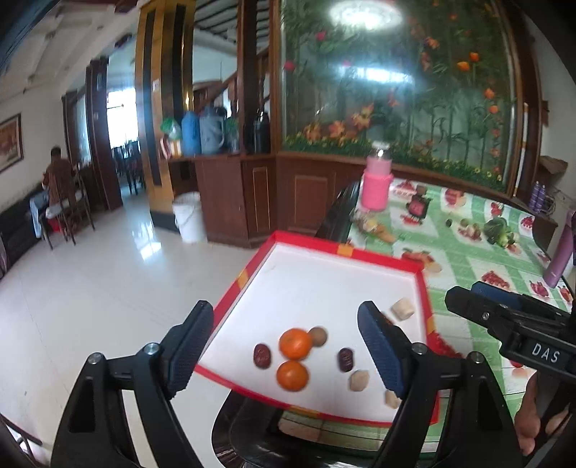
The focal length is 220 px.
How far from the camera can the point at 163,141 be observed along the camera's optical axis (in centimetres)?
150.7

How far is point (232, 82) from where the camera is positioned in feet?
4.63

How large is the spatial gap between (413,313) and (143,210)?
3.16 meters

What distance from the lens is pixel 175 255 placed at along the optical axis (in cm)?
168.4

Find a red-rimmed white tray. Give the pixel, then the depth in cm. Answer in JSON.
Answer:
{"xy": [317, 248], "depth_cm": 37.1}

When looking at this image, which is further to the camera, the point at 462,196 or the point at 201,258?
the point at 201,258

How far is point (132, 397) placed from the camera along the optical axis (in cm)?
66.6

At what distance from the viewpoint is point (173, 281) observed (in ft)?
4.63

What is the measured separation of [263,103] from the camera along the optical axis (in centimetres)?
144.6

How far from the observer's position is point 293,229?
5.604ft

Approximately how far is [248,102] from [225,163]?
49.2 cm

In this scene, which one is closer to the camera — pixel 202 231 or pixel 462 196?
pixel 462 196

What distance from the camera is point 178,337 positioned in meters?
0.07

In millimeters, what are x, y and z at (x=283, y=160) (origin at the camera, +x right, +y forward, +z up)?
(-19, 1443, 563)

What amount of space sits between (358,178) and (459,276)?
44.28 inches

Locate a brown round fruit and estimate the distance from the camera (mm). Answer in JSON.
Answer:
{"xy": [318, 336], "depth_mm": 220}

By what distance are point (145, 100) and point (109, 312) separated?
1.77 meters

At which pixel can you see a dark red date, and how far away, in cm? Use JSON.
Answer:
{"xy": [262, 355], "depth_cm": 20.2}

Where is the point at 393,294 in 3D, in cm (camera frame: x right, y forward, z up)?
(16.1, 29.9, -7.7)

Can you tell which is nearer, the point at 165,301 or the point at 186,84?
the point at 165,301

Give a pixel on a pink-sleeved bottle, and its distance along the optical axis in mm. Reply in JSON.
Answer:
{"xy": [376, 184], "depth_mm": 532}
